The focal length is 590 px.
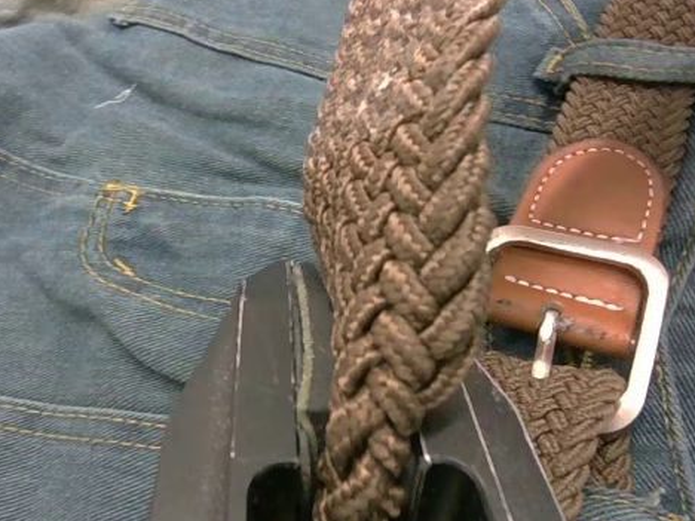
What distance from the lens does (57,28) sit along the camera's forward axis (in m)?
0.256

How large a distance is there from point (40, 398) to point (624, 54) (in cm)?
20.4

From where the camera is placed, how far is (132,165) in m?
0.210

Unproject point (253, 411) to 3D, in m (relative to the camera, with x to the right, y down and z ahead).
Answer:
(-0.010, 0.016, 0.060)

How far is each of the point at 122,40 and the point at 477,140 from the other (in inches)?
9.37

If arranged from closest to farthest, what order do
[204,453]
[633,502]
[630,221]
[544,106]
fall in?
[204,453]
[633,502]
[630,221]
[544,106]

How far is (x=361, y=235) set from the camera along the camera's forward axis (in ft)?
0.218

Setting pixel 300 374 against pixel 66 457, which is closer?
pixel 300 374

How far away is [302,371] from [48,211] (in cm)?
17.6

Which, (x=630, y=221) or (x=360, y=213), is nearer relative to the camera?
(x=360, y=213)

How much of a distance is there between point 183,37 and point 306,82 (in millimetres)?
68

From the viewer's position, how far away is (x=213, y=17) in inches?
10.05

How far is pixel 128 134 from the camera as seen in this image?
0.721 ft

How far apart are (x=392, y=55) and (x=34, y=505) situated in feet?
0.492

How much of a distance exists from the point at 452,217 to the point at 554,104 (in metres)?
0.152

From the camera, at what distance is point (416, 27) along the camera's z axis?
0.073 m

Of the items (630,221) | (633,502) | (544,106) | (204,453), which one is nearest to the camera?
(204,453)

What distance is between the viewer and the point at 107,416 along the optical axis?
0.524ft

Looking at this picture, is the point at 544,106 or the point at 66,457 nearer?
the point at 66,457

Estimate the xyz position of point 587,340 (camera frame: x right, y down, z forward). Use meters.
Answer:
(0.054, 0.018, 0.136)

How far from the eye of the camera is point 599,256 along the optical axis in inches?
5.67

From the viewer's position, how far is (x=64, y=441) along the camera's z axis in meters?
0.159

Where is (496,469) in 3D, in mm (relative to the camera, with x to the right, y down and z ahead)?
(15, 21, 59)
